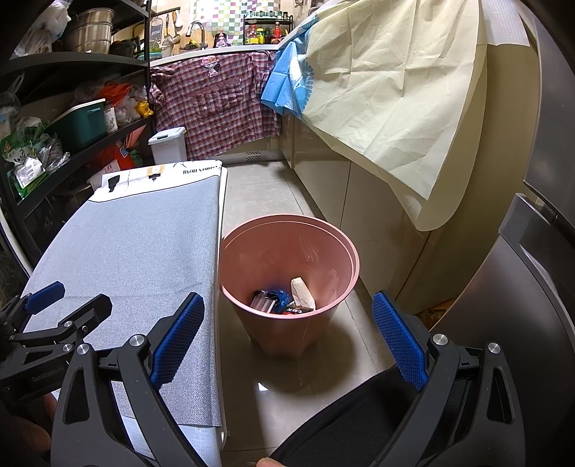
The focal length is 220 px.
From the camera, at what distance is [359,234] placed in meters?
0.525

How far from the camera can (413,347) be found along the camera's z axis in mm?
64

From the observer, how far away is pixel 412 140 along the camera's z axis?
193mm

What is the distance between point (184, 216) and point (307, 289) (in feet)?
1.065

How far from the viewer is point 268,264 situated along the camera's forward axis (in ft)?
1.677

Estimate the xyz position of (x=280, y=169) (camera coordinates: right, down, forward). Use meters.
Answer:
(-0.041, -0.423, 1.377)

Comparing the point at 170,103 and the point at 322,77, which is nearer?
the point at 322,77

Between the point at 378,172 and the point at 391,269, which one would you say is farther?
the point at 391,269

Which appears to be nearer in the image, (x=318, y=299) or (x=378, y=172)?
(x=378, y=172)

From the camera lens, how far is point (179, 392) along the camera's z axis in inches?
6.10

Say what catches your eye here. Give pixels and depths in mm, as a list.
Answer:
- pink bin (306, 230): 470 mm

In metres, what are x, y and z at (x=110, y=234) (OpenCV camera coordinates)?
(-0.371, -0.003, 0.353)

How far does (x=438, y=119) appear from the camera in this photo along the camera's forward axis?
0.510 feet

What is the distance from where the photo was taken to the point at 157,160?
104.2cm

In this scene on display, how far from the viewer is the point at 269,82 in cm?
87.5

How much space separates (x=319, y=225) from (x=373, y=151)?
21.8 centimetres

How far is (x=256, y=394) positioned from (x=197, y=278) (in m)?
0.331

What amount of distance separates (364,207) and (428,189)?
31.2cm
